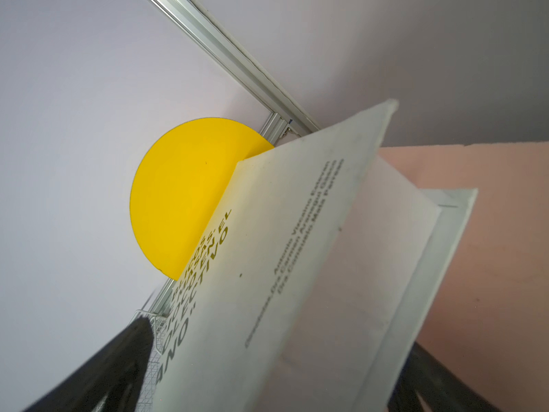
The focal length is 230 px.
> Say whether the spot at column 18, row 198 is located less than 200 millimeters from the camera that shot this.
nope
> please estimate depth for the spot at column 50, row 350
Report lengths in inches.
around 16.2 inches
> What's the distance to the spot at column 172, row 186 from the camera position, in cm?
around 25.1 centimeters
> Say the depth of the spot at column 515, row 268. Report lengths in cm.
around 9.9 centimeters
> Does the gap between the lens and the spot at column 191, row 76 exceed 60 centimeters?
nope
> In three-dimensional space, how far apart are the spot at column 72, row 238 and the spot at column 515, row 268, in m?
around 0.519 meters
